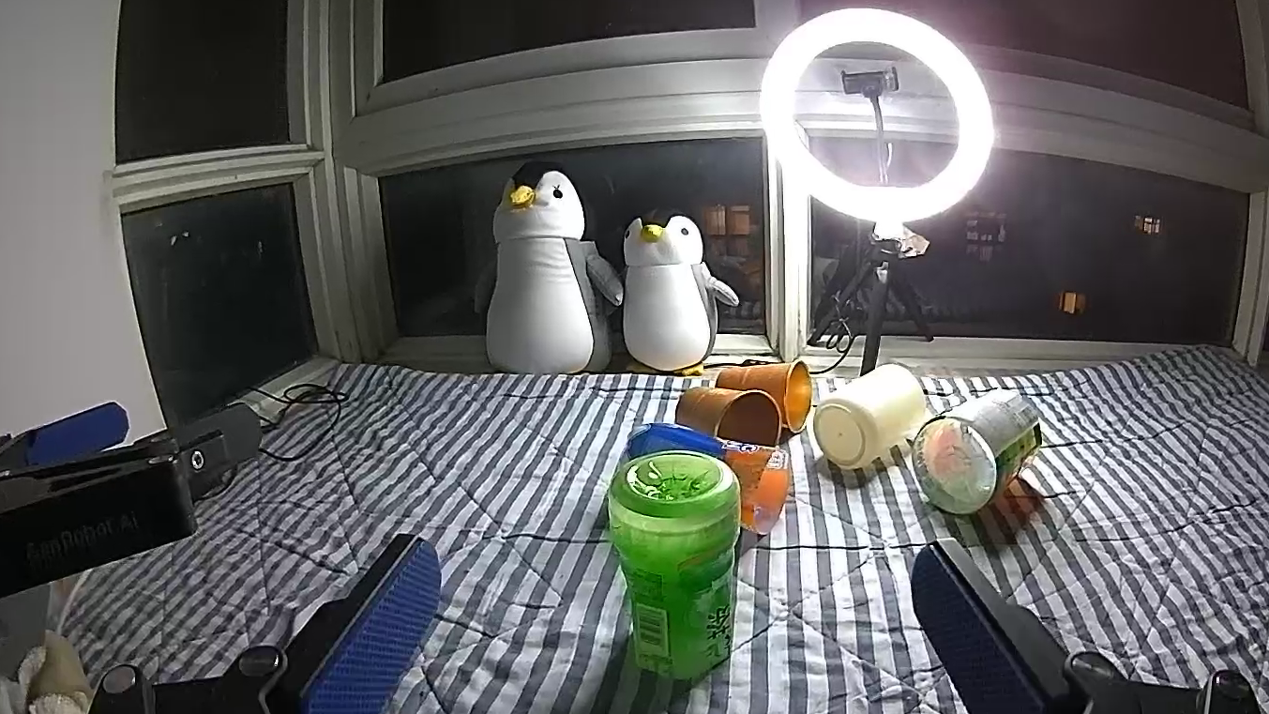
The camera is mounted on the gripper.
the green translucent plastic cup est. width - 58 millimetres
depth to the green translucent plastic cup - 273 millimetres
